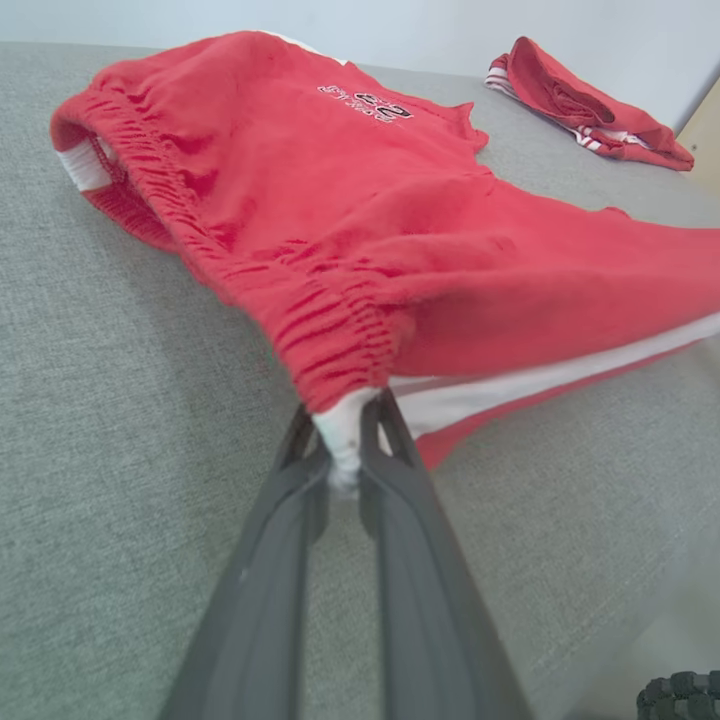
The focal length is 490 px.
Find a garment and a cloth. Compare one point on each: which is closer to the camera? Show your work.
Garment: at (286, 178), depth ≈ 21.5 cm
Cloth: at (611, 126), depth ≈ 43.5 cm
Compare the depths: 21.5 < 43.5
Closer: garment
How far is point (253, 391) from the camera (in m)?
0.172
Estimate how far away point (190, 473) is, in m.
0.150
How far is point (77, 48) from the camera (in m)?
0.308
